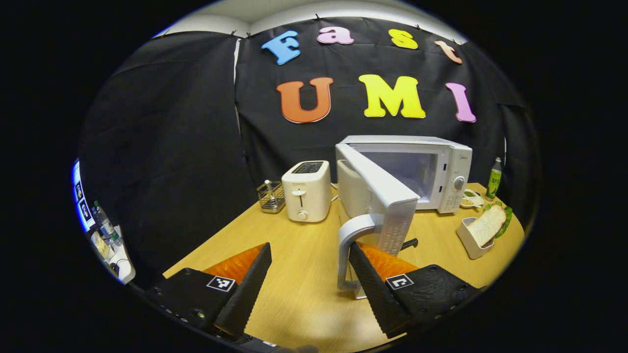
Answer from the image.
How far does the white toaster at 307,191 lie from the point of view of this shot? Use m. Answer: 0.406 meters
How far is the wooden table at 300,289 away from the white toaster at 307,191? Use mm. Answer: 269 millimeters
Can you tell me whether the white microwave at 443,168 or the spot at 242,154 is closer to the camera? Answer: the white microwave at 443,168
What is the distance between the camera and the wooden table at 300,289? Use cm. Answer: 22.7 centimeters
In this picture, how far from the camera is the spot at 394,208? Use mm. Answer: 105 millimeters
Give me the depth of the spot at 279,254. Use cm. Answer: 32.7 centimeters
